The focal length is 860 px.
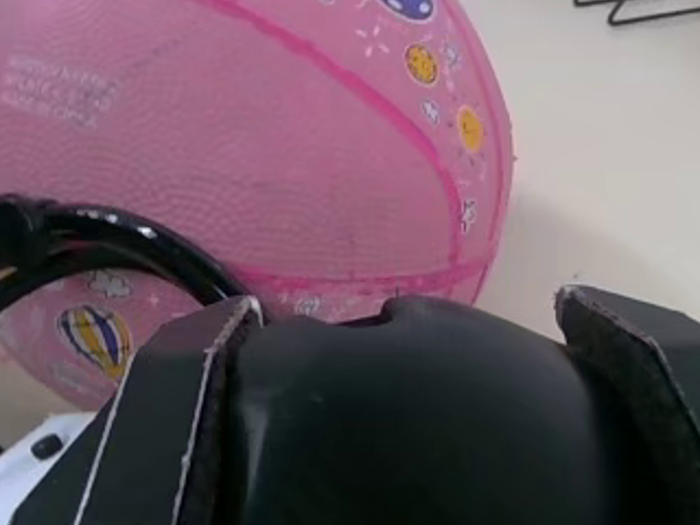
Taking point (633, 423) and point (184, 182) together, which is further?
point (184, 182)

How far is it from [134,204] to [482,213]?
0.326 feet

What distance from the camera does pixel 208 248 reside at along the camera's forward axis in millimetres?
210

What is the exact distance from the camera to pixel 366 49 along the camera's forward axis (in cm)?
21.9

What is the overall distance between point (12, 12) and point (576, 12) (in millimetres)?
465

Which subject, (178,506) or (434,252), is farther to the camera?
(434,252)

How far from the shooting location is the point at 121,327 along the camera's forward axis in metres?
0.21

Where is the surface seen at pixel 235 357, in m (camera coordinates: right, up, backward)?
(-0.011, -0.009, -0.080)

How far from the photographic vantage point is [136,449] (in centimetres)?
6.6

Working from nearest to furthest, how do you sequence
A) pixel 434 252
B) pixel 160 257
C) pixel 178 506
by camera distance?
1. pixel 178 506
2. pixel 160 257
3. pixel 434 252

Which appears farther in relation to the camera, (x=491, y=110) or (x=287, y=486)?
(x=491, y=110)

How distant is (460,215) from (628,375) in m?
0.17

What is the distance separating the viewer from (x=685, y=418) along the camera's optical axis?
6.7cm

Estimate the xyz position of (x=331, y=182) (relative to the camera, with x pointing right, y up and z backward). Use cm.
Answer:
(-0.5, 2.0, -21.4)

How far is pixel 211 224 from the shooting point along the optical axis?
0.685ft

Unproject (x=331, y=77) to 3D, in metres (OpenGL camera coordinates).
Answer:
(-0.005, 0.046, -0.213)

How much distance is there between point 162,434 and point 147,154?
0.491ft

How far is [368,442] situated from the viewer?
0.07 metres

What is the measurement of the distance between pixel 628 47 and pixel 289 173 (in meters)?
0.42

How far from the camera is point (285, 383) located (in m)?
0.07

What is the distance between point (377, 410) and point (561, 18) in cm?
56.9

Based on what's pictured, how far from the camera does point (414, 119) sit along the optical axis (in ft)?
0.74

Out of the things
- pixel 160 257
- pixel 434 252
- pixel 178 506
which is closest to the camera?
pixel 178 506
